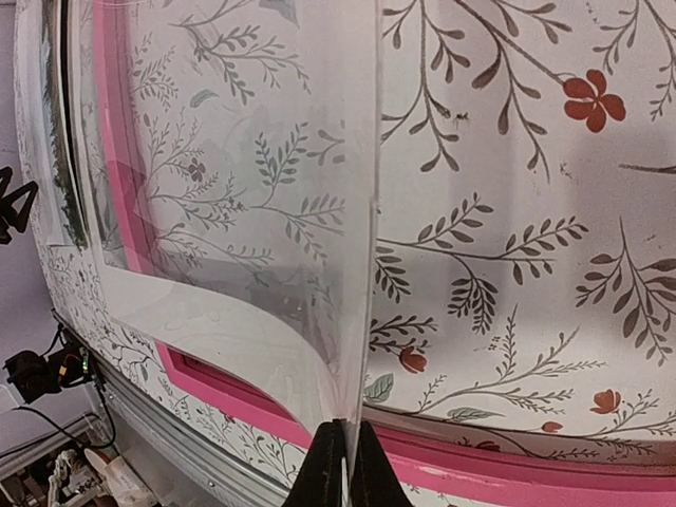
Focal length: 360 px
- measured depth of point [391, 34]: 10.6 centimetres
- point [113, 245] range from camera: 26.9 centimetres
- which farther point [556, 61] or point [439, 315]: point [439, 315]
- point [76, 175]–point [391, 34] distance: 33.5 centimetres
